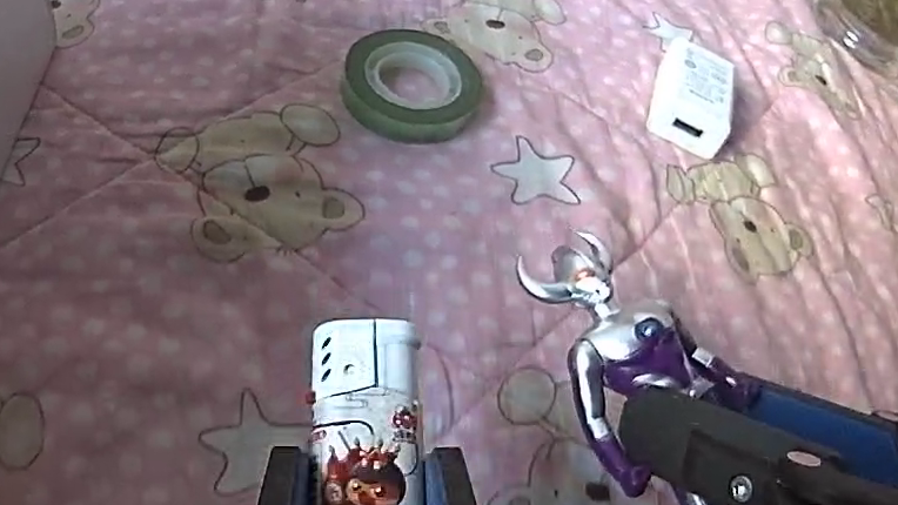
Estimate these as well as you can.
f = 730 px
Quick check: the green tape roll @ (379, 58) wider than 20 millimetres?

yes

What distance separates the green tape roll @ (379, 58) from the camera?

9.5 inches

